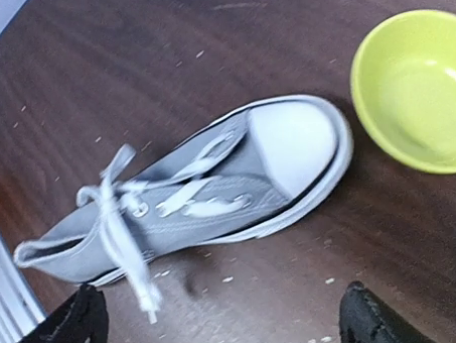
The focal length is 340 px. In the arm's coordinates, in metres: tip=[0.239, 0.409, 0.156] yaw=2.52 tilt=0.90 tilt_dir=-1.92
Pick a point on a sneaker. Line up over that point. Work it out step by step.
Sneaker: pixel (211, 185)
Going straight down, the gripper lands at: (289, 284)
Offset right in the picture ≈ -0.035 m
Offset up in the picture ≈ 0.062 m
Picture right, in the arm's axes = (cos(yaw), sin(yaw)) = (cos(2.52), sin(2.52)) = (-0.813, 0.582)
Picture up, in the arm's axes = (-sin(yaw), cos(yaw)) = (-0.582, -0.813)
Move = offset right · picture right + offset up · picture up = -0.035 · (-0.813, 0.582) + 0.062 · (-0.582, -0.813) = (-0.008, -0.071) m
Goal = tip + move = (0.239, 0.409) + (-0.008, -0.071) = (0.231, 0.338) m
Length of the move = √((-0.008)² + (-0.071)²) = 0.071 m
Already lined up (within 0.02 m)? 0.071 ≥ 0.02, so no
